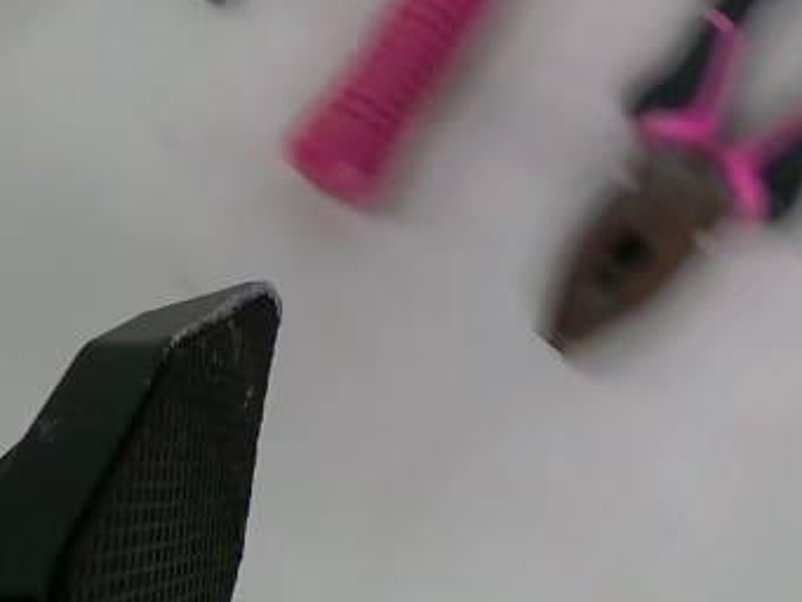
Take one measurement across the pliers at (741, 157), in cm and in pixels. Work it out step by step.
Actual size ≈ 4.5 cm
Endpoints: (652, 82), (794, 202)
Apparent size = √((794 - 652)² + (202 - 82)²) = 186 px
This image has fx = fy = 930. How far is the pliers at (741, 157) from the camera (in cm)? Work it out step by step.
Depth = focal length · actual size / apparent size = 930 · 4.5 / 186 = 22.5 cm
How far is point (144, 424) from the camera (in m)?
0.067
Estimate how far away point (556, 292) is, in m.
0.205
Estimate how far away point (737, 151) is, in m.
0.220
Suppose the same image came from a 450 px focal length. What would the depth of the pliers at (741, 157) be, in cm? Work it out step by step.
Depth = focal length · actual size / apparent size = 450 · 4.5 / 186 = 10.9 cm
